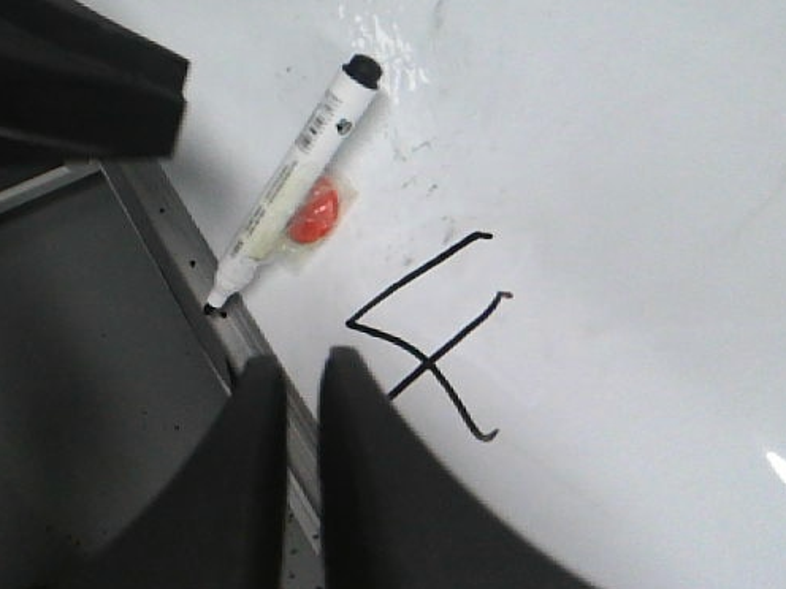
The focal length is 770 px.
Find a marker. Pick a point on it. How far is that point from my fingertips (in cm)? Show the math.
Where the fingertips would meet: pixel (310, 409), depth ≈ 11.7 cm
Marker: pixel (351, 95), depth ≈ 27.8 cm
Ahead = object depth - fingertip depth = 27.8 - 11.7 = 16.1 cm
Right of the fingertips ≈ 1.6 cm
Down from the fingertips ≈ -6.9 cm
Total distance = sqrt(ahead^2 + right^2 + down^2) = sqrt(16.1^2 + 1.6^2 + (-6.9)^2) = 17.6 cm
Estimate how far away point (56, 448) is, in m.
1.176
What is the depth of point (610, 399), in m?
0.245
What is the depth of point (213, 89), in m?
0.361
